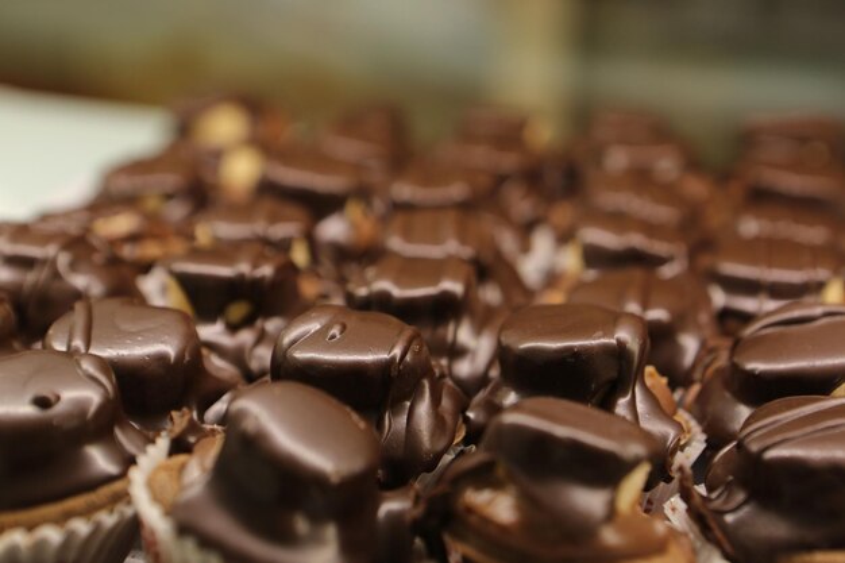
distance from camera to the paper cup liner at (690, 444) in m? -> 0.291 m
Which of the chocolate-covered cookie at (578, 367) and point (694, 317) is at the front, depth-wise? -> the chocolate-covered cookie at (578, 367)
i need the depth for the out-of-focus chocolate cookie at (143, 357)
(Unit: m) -> 0.274 m
From this vantage point, how far off is point (749, 381) in m? -> 0.282 m
What's the range from the camera to point (806, 430) in m? -> 0.250 m
How distant is the out-of-focus chocolate cookie at (143, 357) from the paper cup liner at (690, 444) in m? -> 0.114 m
